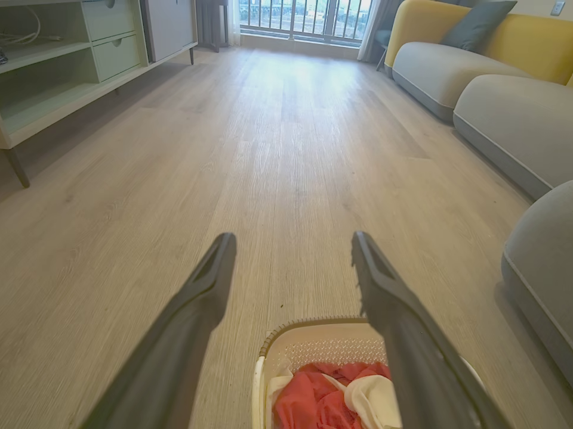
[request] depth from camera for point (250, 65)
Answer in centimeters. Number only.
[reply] 267.3
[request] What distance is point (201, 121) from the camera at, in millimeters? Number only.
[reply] 1480
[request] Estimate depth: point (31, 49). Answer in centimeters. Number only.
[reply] 91.9
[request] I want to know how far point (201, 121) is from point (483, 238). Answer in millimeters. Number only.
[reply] 1333
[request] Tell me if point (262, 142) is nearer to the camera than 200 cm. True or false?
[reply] True
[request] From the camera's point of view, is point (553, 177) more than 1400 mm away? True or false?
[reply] False
